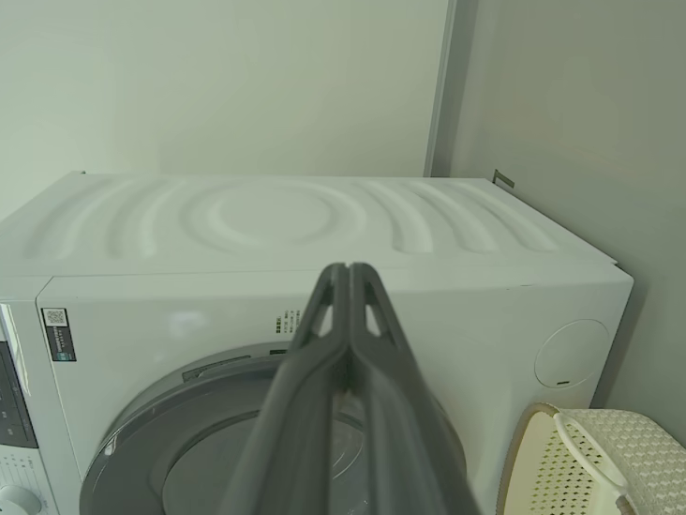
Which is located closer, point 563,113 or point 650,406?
point 650,406

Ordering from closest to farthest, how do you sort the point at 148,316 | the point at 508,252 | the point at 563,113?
the point at 148,316 < the point at 508,252 < the point at 563,113

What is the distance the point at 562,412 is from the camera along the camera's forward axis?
1.766ft

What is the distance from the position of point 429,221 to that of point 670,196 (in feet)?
0.94

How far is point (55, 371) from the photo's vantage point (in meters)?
0.51

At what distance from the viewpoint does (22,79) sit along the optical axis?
0.90 m

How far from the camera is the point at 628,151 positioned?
1.890 ft

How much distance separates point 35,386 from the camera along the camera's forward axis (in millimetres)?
522

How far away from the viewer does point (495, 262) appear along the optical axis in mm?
557

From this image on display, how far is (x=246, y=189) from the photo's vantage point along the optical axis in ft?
2.48

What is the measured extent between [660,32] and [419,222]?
356 mm

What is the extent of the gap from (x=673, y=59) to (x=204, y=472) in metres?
0.73

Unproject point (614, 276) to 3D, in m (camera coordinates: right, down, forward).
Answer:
(0.319, 0.022, 0.545)

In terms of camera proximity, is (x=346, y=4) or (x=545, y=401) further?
(x=346, y=4)

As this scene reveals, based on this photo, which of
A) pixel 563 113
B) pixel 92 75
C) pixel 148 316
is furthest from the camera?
pixel 92 75

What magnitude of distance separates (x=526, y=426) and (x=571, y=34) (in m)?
0.56

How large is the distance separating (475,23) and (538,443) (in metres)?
0.85

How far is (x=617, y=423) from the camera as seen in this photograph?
1.685 feet

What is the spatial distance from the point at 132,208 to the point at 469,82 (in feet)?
2.46

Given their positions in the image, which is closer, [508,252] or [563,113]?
[508,252]

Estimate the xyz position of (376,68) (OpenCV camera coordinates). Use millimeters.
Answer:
(70, -402, 989)

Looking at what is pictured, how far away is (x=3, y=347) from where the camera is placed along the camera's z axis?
19.98 inches

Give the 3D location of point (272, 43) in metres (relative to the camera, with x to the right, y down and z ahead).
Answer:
(-0.145, -0.437, 0.950)
